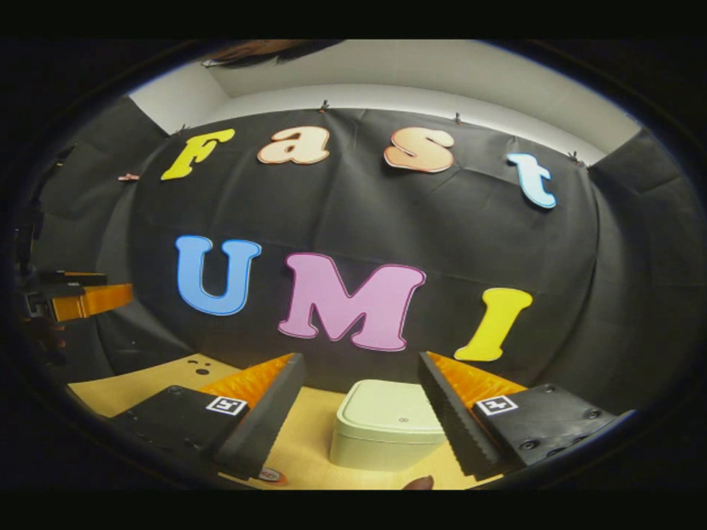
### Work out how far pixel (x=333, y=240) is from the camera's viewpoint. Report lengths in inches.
23.1

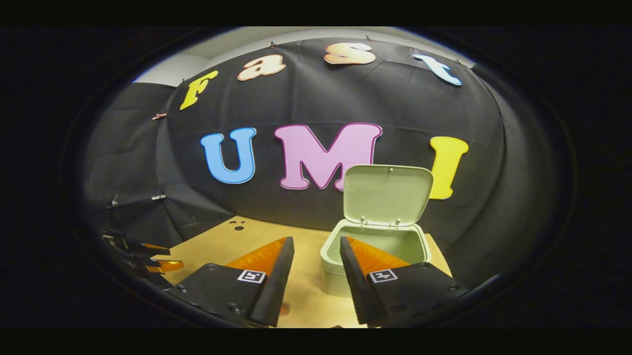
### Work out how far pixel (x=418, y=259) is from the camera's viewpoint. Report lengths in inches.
9.1

